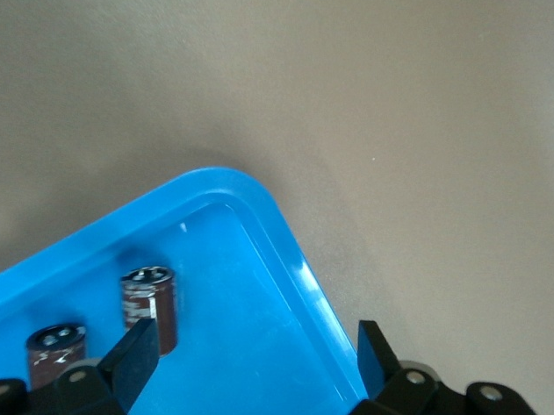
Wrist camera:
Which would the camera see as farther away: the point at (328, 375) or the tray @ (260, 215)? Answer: The point at (328, 375)
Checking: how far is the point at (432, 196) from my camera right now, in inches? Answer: 9.1 in
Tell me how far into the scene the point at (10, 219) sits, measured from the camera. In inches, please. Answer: 7.6 in
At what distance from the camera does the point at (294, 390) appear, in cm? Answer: 24.0 cm
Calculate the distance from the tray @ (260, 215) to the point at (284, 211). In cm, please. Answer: 3.8 cm
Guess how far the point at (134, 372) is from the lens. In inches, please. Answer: 5.0 in
